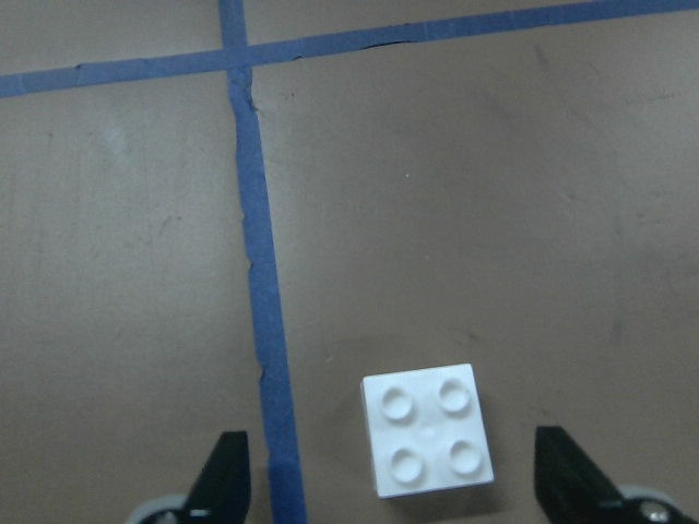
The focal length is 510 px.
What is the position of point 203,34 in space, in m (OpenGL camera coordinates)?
(-0.060, 0.093, -0.207)

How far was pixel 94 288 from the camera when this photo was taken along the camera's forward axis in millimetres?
172

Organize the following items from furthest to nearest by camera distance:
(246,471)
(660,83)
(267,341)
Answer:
(660,83) → (267,341) → (246,471)

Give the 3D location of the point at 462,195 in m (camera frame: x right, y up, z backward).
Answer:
(0.040, 0.024, -0.184)

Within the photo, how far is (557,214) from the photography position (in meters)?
0.18

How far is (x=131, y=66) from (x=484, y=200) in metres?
0.15

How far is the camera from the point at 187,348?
0.545 ft

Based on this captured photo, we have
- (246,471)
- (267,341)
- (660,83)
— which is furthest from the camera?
(660,83)

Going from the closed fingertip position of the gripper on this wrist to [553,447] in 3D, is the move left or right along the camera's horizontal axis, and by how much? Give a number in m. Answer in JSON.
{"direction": "right", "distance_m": 0.041}

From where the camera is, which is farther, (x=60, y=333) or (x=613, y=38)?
(x=613, y=38)

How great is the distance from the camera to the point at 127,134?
0.19 meters

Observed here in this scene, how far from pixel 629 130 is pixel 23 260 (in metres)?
0.23

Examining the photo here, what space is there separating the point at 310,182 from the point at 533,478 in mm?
122

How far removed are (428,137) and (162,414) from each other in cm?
13.4

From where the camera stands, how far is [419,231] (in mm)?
180

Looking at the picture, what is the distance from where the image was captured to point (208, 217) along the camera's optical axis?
0.594 ft

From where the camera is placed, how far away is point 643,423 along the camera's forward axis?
15.9 centimetres

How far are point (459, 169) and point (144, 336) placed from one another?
0.12 m

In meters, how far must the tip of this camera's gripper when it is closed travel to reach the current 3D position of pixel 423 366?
0.03

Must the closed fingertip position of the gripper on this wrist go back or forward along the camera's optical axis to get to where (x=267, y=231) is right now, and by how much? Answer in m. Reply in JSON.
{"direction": "forward", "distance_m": 0.019}

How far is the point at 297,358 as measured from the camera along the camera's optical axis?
0.542 ft

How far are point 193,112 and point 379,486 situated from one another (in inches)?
5.82

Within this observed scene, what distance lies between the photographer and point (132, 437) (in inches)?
6.19

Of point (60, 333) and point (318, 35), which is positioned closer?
point (60, 333)

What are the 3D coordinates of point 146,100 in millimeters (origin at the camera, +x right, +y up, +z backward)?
(-79, 62, -196)

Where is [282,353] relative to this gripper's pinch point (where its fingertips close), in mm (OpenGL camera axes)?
(-34, 28, -6)

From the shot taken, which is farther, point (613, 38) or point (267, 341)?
point (613, 38)
